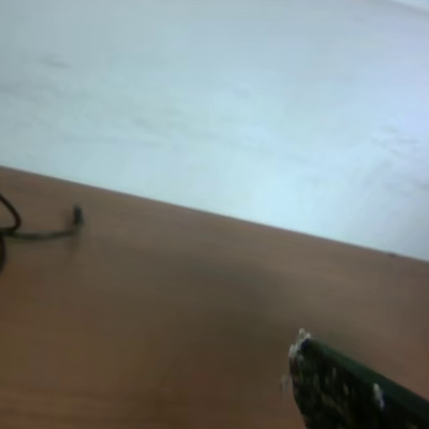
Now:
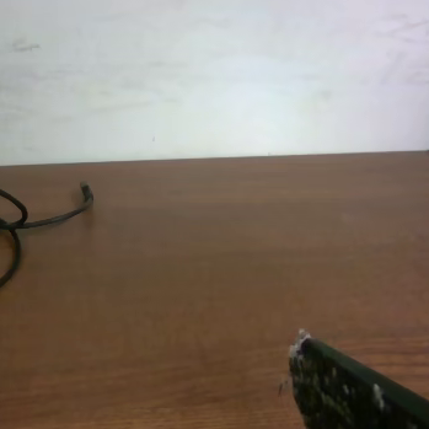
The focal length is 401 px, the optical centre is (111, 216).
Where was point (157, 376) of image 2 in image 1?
[110, 413]
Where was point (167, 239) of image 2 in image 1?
[143, 280]
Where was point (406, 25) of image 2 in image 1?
[396, 139]
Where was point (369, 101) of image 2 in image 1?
[350, 196]
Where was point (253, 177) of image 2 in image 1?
[233, 238]
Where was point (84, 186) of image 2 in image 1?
[77, 208]
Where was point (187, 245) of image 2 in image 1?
[160, 290]
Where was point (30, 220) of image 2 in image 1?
[21, 230]
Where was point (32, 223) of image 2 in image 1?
[22, 233]
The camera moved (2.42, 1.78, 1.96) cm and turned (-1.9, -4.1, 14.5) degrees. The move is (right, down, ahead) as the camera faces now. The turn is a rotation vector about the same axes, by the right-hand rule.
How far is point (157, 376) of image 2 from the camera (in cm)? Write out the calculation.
Same point in image 1: (110, 413)
Lens distortion: small
Without the rotation = (110, 413) rotated by (1.9, 4.1, -14.5) degrees = (186, 389)
Shift in x = 186 - 157 = 29 px
Pixels from centre = 186 - 111 = 75 px
Depth = (focal length * move right - pixels from centre * move ahead) / shift = (401 * 2.42 - 75 * 1.96) / 29 = (970.42 - 147) / 29 = 823.42 / 29 = 28.4 cm
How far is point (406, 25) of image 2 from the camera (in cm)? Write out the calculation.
Same point in image 1: (396, 139)
Lens distortion: too large to triangulate
Depth by eye ~ 57.1 cm
